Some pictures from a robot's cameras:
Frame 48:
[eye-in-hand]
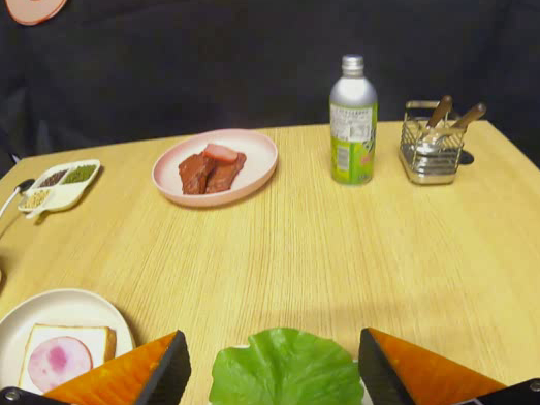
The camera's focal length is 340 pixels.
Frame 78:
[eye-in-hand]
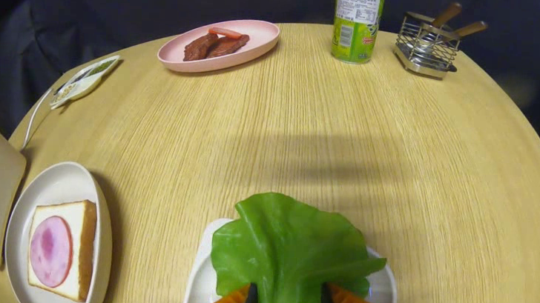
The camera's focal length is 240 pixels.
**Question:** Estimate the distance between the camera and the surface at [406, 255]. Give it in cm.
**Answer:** 14.7 cm.

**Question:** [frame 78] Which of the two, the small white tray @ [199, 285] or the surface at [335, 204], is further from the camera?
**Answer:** The surface at [335, 204].

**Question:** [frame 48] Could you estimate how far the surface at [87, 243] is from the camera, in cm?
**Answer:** 43.6 cm.

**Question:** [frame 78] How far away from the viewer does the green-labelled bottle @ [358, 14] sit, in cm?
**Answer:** 23.9 cm.

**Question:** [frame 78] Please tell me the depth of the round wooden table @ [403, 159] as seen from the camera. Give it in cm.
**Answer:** 20.3 cm.

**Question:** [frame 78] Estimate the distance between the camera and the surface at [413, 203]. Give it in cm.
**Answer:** 17.4 cm.

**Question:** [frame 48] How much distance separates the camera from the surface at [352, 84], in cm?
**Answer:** 36.7 cm.

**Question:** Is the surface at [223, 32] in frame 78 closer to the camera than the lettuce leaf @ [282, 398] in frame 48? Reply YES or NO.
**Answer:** NO.

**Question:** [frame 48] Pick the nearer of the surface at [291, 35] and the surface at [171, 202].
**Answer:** The surface at [171, 202].

